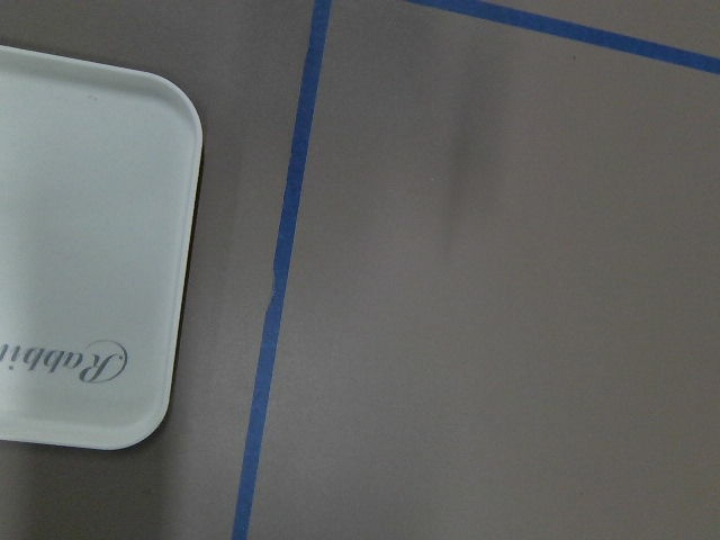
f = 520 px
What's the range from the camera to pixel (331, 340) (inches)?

13.2 inches

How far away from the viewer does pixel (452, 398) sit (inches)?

13.8 inches

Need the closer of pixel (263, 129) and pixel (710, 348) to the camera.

Pixel (263, 129)

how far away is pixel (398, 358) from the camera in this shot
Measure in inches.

13.5 inches

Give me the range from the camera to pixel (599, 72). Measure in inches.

13.2 inches

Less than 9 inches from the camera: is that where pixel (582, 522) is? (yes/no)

No

